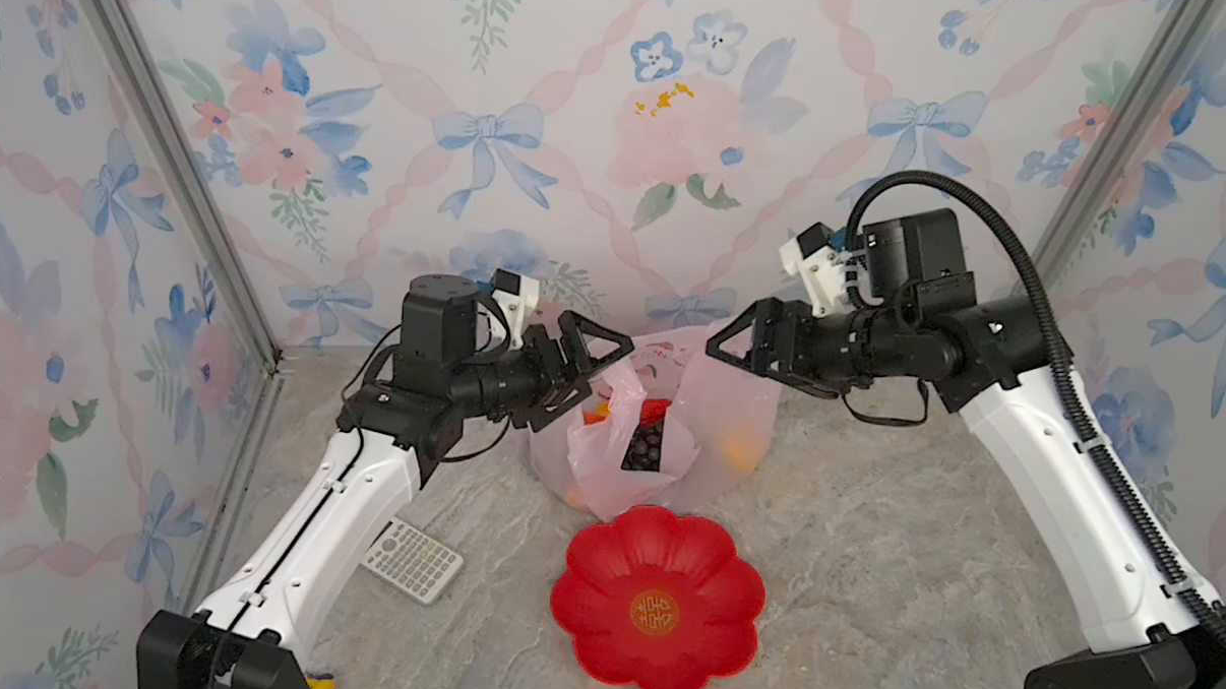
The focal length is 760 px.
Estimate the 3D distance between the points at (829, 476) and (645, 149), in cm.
52.6
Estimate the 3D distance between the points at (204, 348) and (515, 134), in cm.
54.0
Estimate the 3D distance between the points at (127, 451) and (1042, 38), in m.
1.197
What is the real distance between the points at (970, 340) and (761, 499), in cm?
58.3
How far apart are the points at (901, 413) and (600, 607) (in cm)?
57.4
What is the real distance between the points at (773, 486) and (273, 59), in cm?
84.9
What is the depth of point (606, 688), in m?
0.874
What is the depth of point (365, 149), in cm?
101.7
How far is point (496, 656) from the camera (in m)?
0.916
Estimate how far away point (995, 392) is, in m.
0.506
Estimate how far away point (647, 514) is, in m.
0.999
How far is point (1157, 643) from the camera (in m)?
0.442
